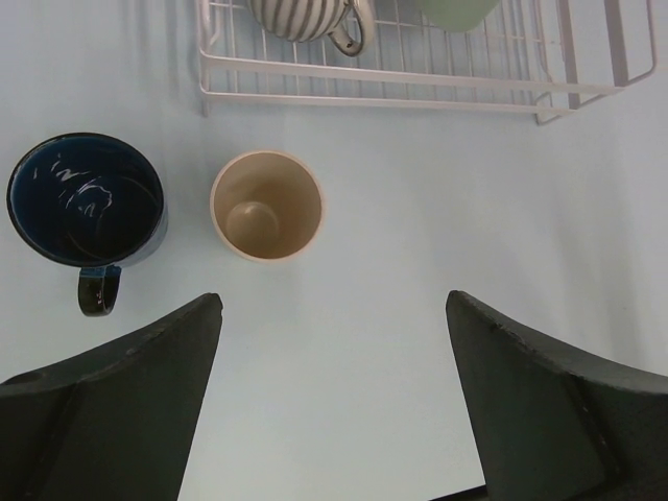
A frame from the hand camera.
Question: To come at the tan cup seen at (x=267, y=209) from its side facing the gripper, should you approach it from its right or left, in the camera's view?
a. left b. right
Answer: b. right

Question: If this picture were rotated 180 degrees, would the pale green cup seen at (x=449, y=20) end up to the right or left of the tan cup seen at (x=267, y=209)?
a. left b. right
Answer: a. left

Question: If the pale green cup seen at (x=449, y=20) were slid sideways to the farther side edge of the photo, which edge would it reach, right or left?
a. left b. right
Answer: a. left

